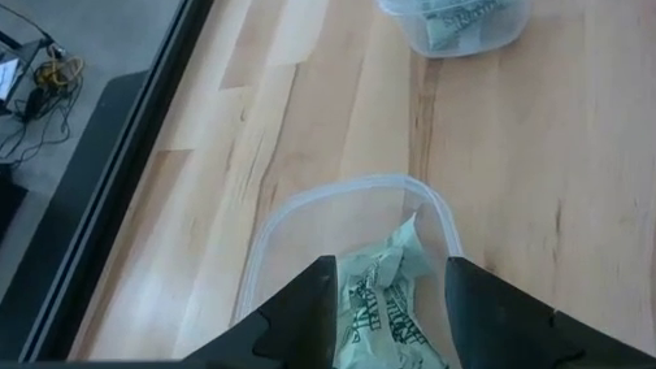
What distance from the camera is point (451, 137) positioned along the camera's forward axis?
226mm

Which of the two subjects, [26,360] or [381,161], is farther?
[26,360]

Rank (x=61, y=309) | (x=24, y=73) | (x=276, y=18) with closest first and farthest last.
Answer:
1. (x=61, y=309)
2. (x=276, y=18)
3. (x=24, y=73)

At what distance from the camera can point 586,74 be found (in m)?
0.20

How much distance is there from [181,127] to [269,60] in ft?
0.30

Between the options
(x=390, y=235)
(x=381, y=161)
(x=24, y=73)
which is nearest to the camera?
(x=390, y=235)

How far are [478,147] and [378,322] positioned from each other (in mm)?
108

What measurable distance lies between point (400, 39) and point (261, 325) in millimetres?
247

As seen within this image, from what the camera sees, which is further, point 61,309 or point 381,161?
point 61,309

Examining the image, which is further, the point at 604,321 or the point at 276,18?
the point at 276,18

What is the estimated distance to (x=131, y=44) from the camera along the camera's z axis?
238.3cm

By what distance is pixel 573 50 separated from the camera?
0.700 feet

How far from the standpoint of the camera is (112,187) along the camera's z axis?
33.2cm

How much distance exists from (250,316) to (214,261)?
0.21 m

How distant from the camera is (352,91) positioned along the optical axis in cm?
27.7

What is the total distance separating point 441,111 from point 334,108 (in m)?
0.07

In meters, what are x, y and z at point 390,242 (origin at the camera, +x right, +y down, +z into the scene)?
(0.030, 0.027, 0.197)

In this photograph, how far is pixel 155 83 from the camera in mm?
368

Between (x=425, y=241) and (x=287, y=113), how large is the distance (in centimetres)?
14.1

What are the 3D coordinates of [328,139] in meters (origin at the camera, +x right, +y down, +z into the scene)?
(0.000, -0.028, 0.269)

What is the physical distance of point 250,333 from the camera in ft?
0.22

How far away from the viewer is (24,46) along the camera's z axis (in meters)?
2.76

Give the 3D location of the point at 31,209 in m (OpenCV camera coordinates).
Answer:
(-1.451, 0.127, 2.140)
